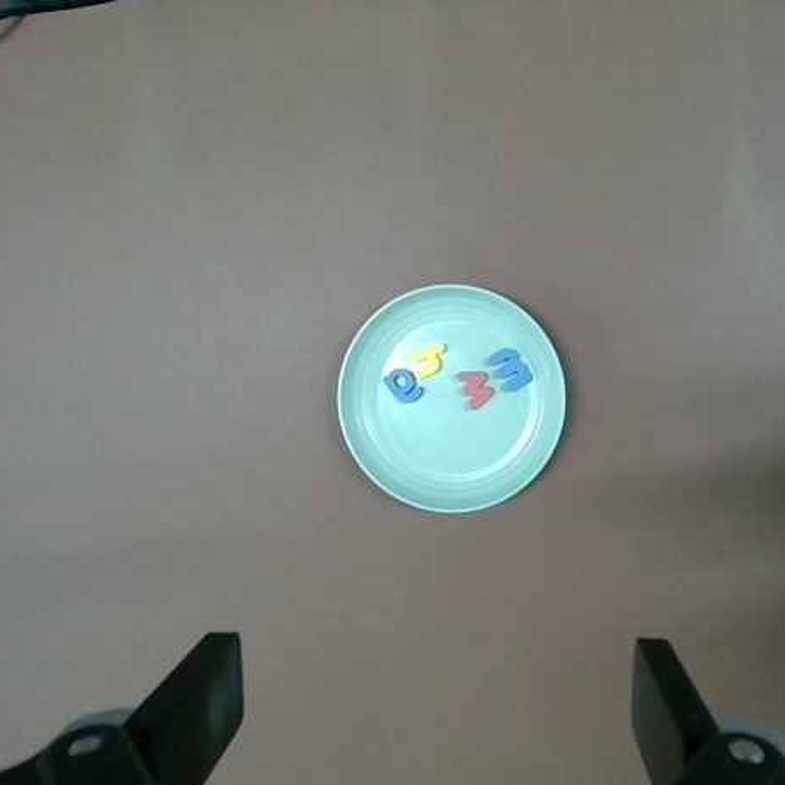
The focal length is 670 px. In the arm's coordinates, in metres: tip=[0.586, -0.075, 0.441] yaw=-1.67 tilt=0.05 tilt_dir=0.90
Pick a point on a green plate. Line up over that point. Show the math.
Green plate: at (447, 445)
Where the gripper would land: (490, 458)
Gap right in the image ~ -0.038 m
Gap up in the image ~ 0.012 m
Image right, in the arm's axes = (cos(yaw), sin(yaw)) = (cos(-1.67), sin(-1.67)) = (-0.099, -0.995)
Image up, in the arm's axes = (-sin(yaw), cos(yaw)) = (0.995, -0.099)
Move = gap right * image right + gap up * image up = -0.038 * (-0.099, -0.995) + 0.012 * (0.995, -0.099) = (0.016, 0.037) m
New position = tip + move = (0.586, -0.075) + (0.016, 0.037) = (0.602, -0.038) m
Distance to move = sqrt(0.016**2 + 0.037**2) = 0.040 m
Already lined up (within 0.02 m)? 0.040 >= 0.02, so no
